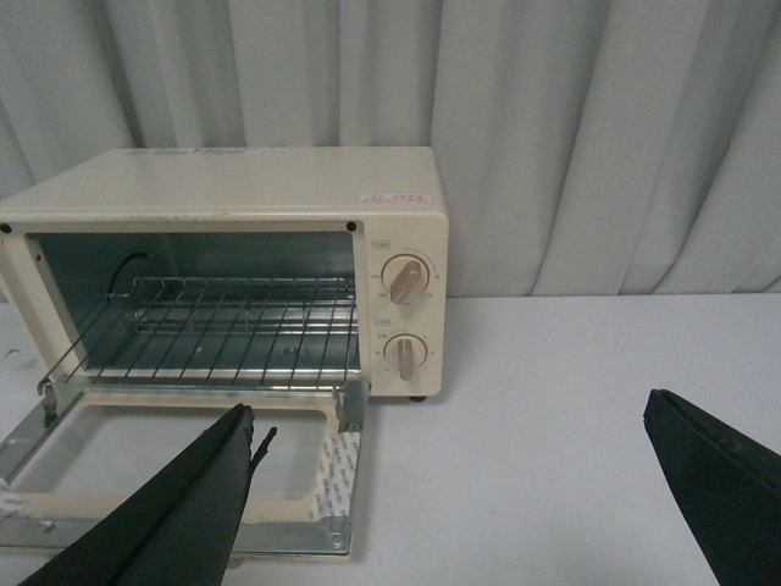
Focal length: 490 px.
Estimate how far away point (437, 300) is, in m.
0.39
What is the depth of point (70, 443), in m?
0.43
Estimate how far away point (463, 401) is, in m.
0.48
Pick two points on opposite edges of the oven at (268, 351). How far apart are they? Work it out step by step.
Physical size ~ 34.9 cm
Endpoints: (39, 351), (441, 351)
Apparent size = 441 - 39 = 402 px
